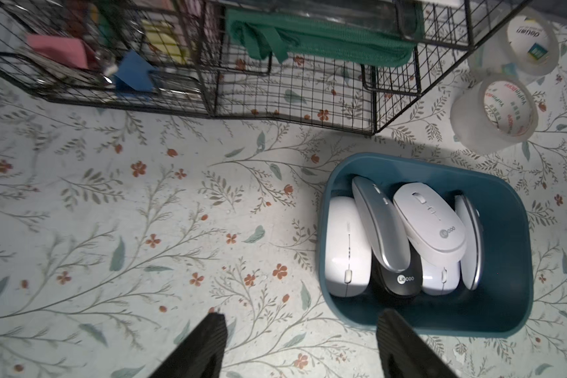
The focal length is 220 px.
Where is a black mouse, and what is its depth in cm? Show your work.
Pixel: (394, 286)
Edge pixels: (371, 280), (421, 269)
Size in pixels = sqrt((421 - 371)^2 + (280 - 269)^2) = 51 px
Real size ≈ 6.1 cm
Depth = focal length * real size / size in pixels = 220 * 6.1 / 51 = 26.3 cm
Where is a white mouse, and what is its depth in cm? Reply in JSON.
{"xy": [348, 249], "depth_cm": 24.7}
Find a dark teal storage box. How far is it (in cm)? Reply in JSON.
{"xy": [489, 311], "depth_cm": 26.2}
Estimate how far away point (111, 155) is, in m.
0.251
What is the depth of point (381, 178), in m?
0.281
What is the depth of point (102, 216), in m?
0.241
